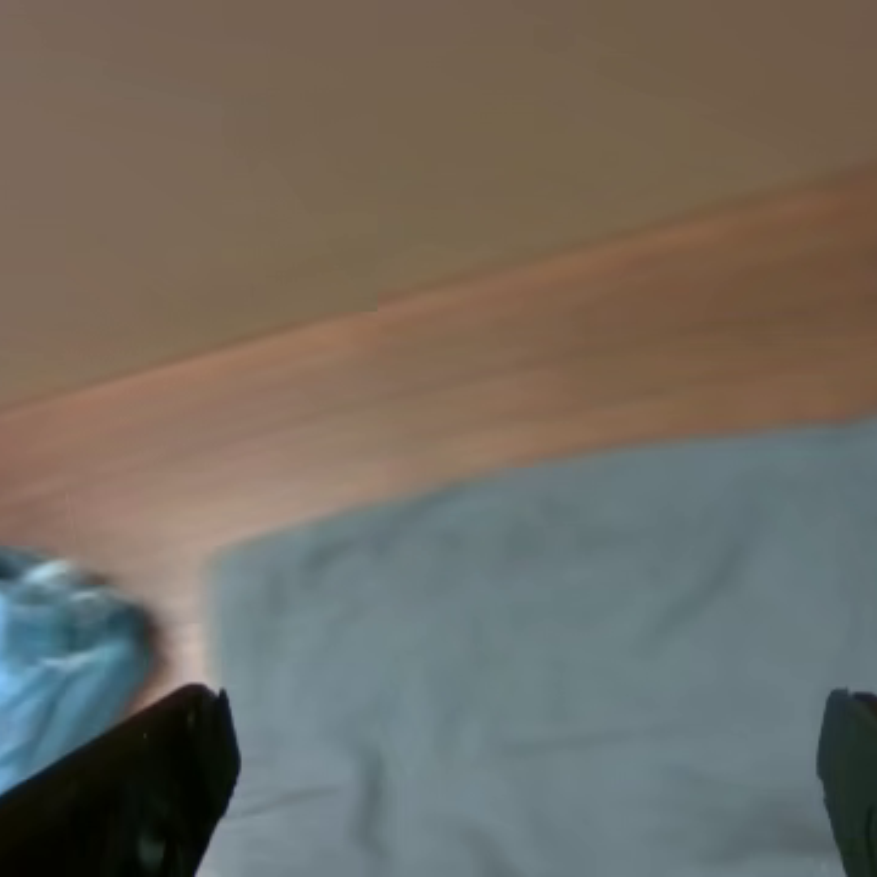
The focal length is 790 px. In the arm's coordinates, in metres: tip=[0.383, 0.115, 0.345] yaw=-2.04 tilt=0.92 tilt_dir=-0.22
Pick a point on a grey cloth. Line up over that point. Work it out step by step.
Grey cloth: pixel (634, 637)
Going straight down, the gripper lands at: (749, 796)
Offset right in the image ≈ -0.054 m
Offset up in the image ≈ 0.085 m
Image right, in the arm's axes = (cos(yaw), sin(yaw)) = (cos(-2.04), sin(-2.04)) = (-0.452, -0.892)
Image up, in the arm's axes = (-sin(yaw), cos(yaw)) = (0.892, -0.452)
Move = offset right × image right + offset up × image up = -0.054 × (-0.452, -0.892) + 0.085 × (0.892, -0.452) = (0.100, 0.010) m
New position = tip + move = (0.383, 0.115) + (0.100, 0.010) = (0.483, 0.125) m
Length of the move = √(0.100² + 0.010²) = 0.100 m
Lined up already (within 0.02 m)? 0.100 ≥ 0.02, so no
